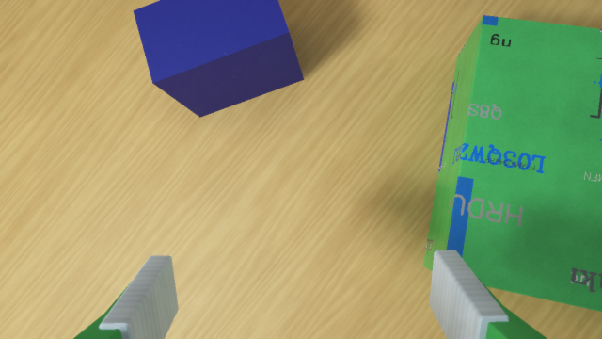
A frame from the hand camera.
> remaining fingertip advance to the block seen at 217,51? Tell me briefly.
95 mm more.
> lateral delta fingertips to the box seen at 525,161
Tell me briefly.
110 mm to the right, roughly.
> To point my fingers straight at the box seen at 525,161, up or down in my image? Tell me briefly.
That's a move up.
